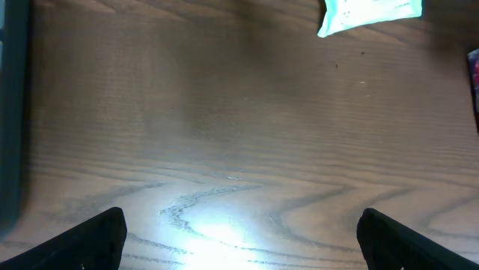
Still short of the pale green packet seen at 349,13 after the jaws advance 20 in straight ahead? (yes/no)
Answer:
no
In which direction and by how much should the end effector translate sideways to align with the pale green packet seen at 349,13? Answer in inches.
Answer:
Should be 5.2 in right.
